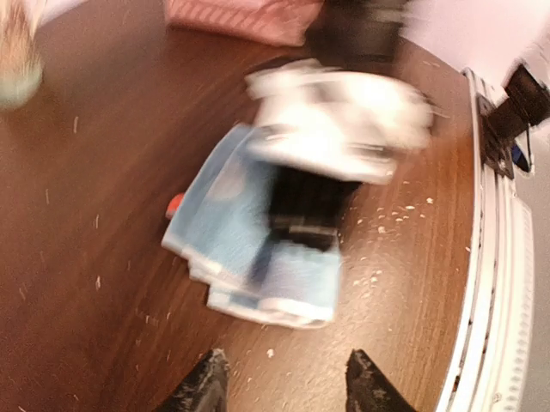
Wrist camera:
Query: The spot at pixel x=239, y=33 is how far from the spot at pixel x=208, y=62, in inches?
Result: 3 inches
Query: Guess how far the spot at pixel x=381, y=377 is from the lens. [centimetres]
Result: 7 centimetres
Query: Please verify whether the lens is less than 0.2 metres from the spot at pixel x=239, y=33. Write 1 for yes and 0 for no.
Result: 0
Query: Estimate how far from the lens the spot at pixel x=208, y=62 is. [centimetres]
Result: 30 centimetres
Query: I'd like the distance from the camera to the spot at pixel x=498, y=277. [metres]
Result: 0.26 metres
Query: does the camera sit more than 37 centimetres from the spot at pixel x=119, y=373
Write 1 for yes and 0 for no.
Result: 0
